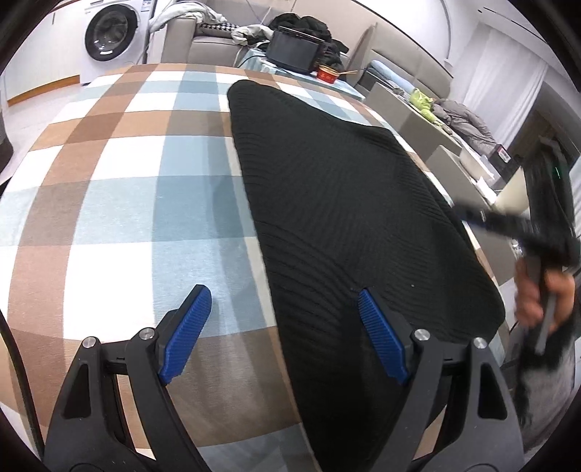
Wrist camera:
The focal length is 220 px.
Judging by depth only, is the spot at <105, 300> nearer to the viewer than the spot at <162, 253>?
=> Yes
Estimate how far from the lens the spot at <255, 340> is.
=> 132 mm
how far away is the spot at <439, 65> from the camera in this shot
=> 2679 mm
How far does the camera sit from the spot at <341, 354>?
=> 108 mm
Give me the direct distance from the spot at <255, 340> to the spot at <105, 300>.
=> 105 mm
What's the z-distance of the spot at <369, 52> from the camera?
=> 2493 mm
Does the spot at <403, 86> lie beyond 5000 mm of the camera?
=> No
